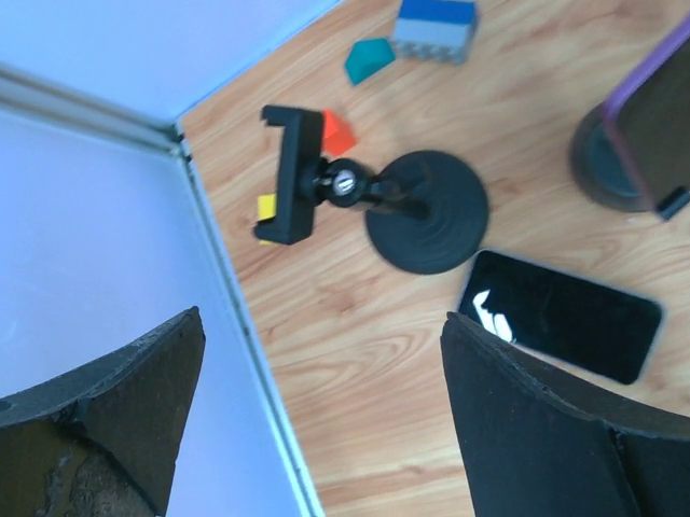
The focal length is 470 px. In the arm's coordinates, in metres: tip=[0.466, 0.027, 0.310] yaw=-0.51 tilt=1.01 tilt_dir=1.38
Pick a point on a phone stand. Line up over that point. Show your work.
Phone stand: pixel (424, 204)
Where the gripper would land: (471, 297)
Gap right in the image ≈ -0.033 m
Gap up in the image ≈ 0.080 m
Image right, in the arm's axes = (cos(yaw), sin(yaw)) = (cos(-0.51), sin(-0.51)) = (0.873, -0.488)
Image up, in the arm's axes = (-sin(yaw), cos(yaw)) = (0.488, 0.873)
Move = gap right × image right + gap up × image up = -0.033 × (0.873, -0.488) + 0.080 × (0.488, 0.873) = (0.010, 0.086) m
New position = tip + move = (0.466, 0.027) + (0.010, 0.086) = (0.476, 0.113) m
Distance to move = √(0.010² + 0.086²) = 0.087 m
Lined up before the move (within 0.02 m)? 0.087 ≥ 0.02, so no
